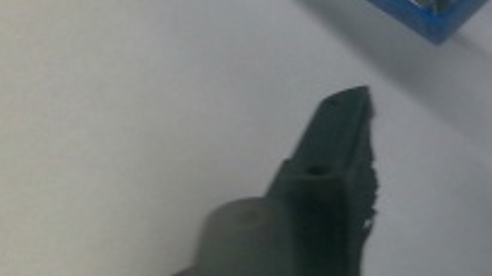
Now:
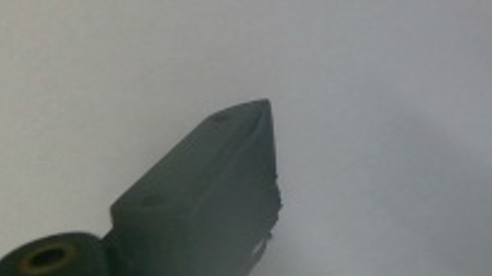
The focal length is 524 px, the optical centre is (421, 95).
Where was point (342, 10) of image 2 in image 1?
[33, 137]
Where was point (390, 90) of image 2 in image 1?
[67, 241]
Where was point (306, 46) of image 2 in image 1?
out of view
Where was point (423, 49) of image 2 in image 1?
[114, 187]
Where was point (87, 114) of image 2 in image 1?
out of view
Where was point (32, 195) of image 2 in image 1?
out of view
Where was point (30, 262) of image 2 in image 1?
on the gripper
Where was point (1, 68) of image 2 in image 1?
out of view
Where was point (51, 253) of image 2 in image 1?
on the gripper
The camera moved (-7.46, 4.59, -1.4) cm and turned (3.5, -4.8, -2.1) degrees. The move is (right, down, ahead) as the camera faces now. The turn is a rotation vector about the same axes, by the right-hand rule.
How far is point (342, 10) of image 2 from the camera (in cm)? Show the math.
In image 1: (33, 137)
Lens distortion: small
Corrected for the turn = (33, 137) rotated by (-3.5, 4.8, 2.1) degrees = (93, 153)
Parallax in x = 93 - 342 = -249 px
Pixels from centre = 93 - 421 = -328 px
Depth = (focal length * move right - pixels from centre * move ahead) / parallax = (524 * (-7.46) - (-328) * (-1.4)) / (-249) = (-3909.04 - 459.2) / (-249) = -4368.24 / (-249) = 17.5 cm
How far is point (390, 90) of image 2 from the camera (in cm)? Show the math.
In image 1: (67, 241)
Lens distortion: small
Corrected for the turn = (67, 241) rotated by (-3.5, 4.8, 2.1) degrees = (117, 256)
Parallax in x = 117 - 390 = -273 px
Pixels from centre = 117 - 421 = -304 px
Depth = (focal length * move right - pixels from centre * move ahead) / parallax = (524 * (-7.46) - (-304) * (-1.4)) / (-273) = (-3909.04 - 425.6) / (-273) = -4334.64 / (-273) = 15.9 cm
